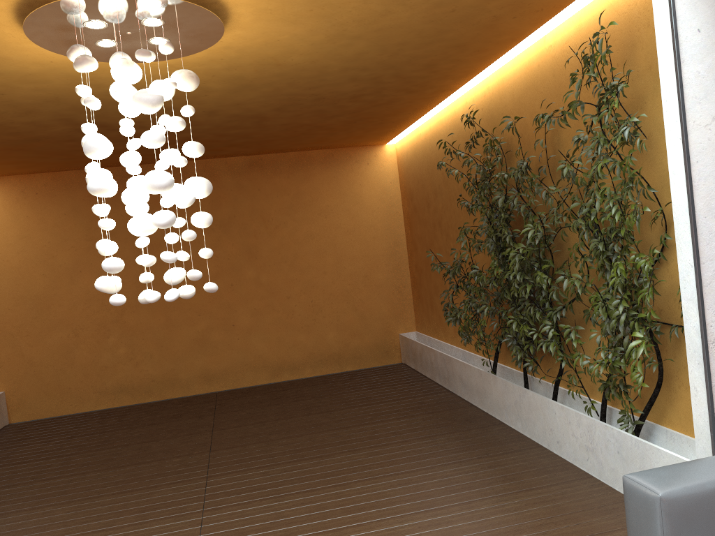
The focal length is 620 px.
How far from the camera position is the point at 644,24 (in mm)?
3400

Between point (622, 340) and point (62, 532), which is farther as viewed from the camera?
point (62, 532)

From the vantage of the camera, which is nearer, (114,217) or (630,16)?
(630,16)

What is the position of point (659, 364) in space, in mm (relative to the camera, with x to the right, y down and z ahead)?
(1679, 538, 3442)

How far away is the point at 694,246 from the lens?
9.43 ft

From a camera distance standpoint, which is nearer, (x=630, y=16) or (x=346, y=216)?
(x=630, y=16)

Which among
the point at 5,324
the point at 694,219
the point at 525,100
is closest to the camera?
the point at 694,219

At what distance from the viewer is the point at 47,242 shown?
7.62 m

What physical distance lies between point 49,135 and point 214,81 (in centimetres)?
210

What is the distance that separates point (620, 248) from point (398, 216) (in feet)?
15.9

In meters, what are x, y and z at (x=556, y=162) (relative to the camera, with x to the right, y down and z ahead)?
(1.43, -0.76, 4.46)

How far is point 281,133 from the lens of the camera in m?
6.87

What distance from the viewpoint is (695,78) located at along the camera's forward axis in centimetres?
287

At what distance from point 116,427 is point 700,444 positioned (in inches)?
225

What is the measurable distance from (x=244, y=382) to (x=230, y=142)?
3.11m

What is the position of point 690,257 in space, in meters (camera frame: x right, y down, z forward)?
(1.57, -0.05, 2.92)

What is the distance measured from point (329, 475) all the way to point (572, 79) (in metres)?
3.14

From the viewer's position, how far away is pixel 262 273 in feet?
26.7

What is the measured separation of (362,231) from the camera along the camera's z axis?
8.40m

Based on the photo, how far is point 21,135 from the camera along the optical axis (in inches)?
219

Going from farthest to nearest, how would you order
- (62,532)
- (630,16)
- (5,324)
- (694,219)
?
(5,324) → (62,532) → (630,16) → (694,219)

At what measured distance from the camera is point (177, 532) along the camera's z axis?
388 cm

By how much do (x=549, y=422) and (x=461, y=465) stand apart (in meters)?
0.72
